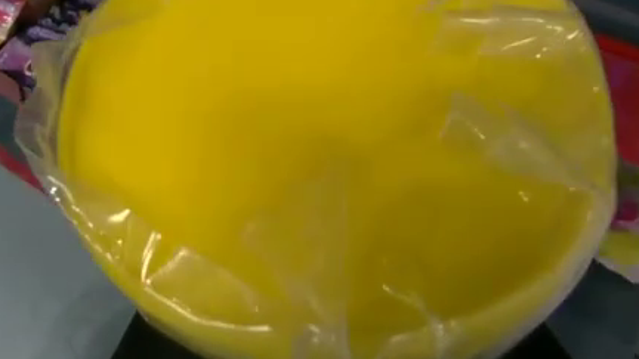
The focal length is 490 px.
Measured from the camera, the surface at (x=14, y=316) is 1055 millimetres away.
The distance from the camera to the surface at (x=17, y=28) is 773 millimetres.
The z-distance from the camera to the surface at (x=14, y=240) is 1133 millimetres.
The distance from the surface at (x=14, y=316) to the surface at (x=638, y=275) is 1176 millimetres.
The surface at (x=638, y=275) appears at a camera distance of 561 millimetres.
In the real scene, the surface at (x=14, y=240) and the surface at (x=5, y=45) are separated by 574 millimetres, point to point.
